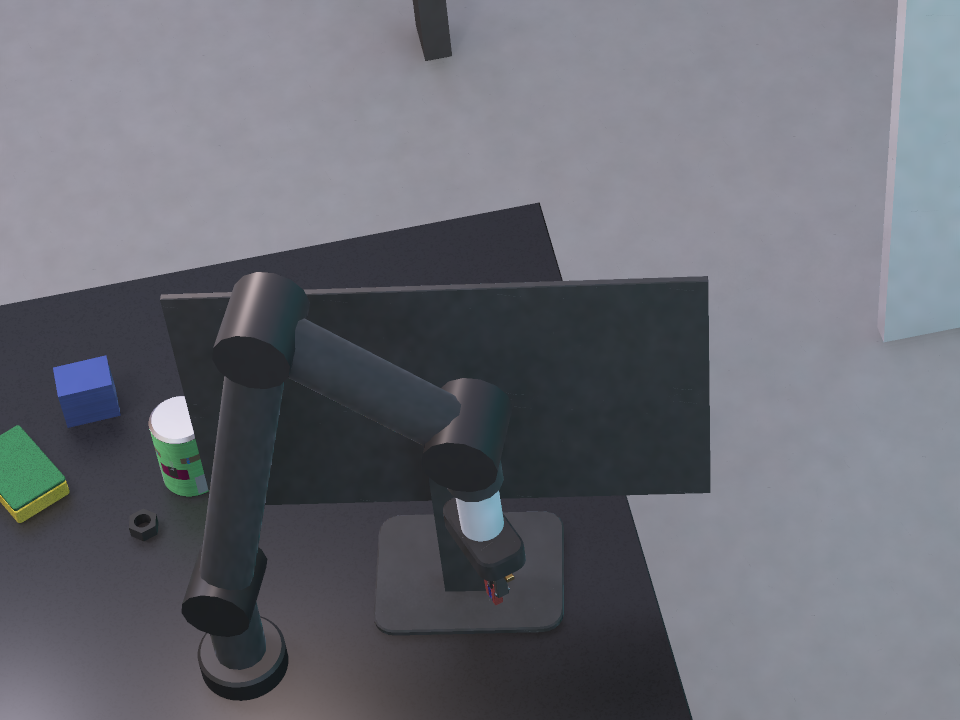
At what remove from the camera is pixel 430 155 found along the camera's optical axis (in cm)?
435.6

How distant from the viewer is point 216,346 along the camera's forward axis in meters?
2.374

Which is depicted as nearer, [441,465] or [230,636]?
[441,465]

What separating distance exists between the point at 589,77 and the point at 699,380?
1.877m

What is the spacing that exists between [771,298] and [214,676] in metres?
1.541

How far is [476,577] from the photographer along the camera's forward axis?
2.885 metres

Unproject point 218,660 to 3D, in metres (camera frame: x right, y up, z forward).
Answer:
(-0.296, -0.341, 2.838)

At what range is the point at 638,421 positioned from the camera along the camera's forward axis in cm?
270.8

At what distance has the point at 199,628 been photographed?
2753mm

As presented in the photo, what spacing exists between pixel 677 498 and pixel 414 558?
37.63 inches

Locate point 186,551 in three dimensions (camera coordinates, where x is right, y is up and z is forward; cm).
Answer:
(-35.0, -22.8, 298.8)

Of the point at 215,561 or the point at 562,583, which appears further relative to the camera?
the point at 562,583

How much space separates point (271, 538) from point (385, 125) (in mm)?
1558

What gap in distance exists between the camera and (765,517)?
3.784 metres

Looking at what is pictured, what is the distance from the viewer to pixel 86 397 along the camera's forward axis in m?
3.098

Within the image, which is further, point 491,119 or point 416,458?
point 491,119

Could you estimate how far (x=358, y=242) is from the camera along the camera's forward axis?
10.841 ft
